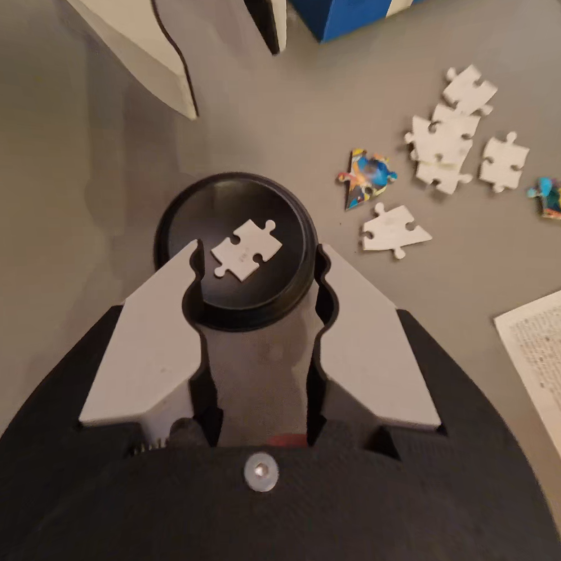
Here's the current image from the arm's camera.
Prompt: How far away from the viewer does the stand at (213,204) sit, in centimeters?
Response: 16 centimeters.

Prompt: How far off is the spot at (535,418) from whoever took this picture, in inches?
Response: 7 inches.

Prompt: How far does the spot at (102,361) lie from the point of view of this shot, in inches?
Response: 3 inches.

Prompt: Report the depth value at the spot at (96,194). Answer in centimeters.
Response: 16 centimeters.

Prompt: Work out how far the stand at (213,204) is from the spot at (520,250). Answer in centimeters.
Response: 18 centimeters.

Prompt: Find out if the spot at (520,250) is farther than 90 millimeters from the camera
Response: Yes.

